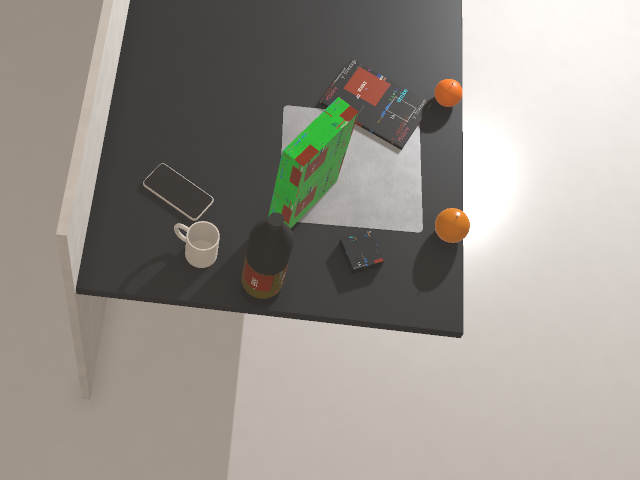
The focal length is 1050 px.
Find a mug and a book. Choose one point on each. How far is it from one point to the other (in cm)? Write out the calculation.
Mug: at (200, 243), depth ≈ 228.0 cm
Book: at (378, 103), depth ≈ 251.5 cm
Difference across the image ≈ 52.3 cm
Depth difference = 251.5 - 228.0 = 23.5 cm
Distance = √(difference across the image² + depth difference²) = √(52.3² + 23.5²) = 57.3 cm
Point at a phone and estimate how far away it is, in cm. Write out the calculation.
Location: (178, 192)
Edges: (151, 173), (204, 210)
Size in the image = √((204 - 151)² + (210 - 173)²) = 65 px
Actual size ≈ 14.9 cm
Distance = focal length · actual size / size in the image = 1050 · 14.9 / 65 = 240.7 cm
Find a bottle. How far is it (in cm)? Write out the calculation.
Location: (266, 260)
Edges: (246, 254), (287, 264)
Size in the image = √((287 - 246)² + (264 - 254)²) = 42 px
Actual size ≈ 8.5 cm
Distance = focal length · actual size / size in the image = 1050 · 8.5 / 42 = 212.5 cm
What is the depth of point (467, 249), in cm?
318.1
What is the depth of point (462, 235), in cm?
233.3
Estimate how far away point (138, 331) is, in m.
2.903
